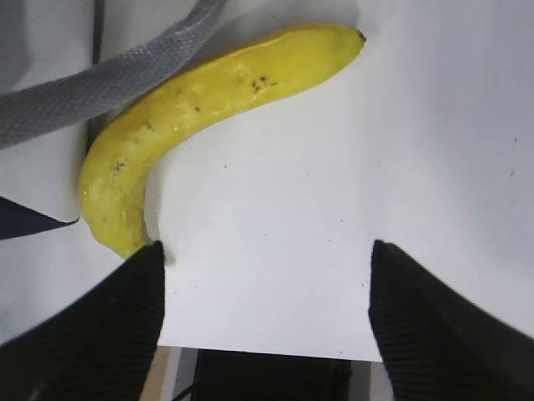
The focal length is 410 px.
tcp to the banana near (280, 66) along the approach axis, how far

The banana near (280, 66): 11.8 cm.

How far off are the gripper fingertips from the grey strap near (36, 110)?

Estimated at 10.7 cm.

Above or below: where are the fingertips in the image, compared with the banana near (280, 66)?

In the image, the fingertips are below the banana near (280, 66).

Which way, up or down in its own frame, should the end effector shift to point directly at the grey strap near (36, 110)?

You'd move up.

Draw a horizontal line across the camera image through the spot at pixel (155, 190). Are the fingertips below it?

Yes.

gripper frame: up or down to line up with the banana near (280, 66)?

It's up.

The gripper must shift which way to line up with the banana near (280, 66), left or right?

Right for the banana near (280, 66).

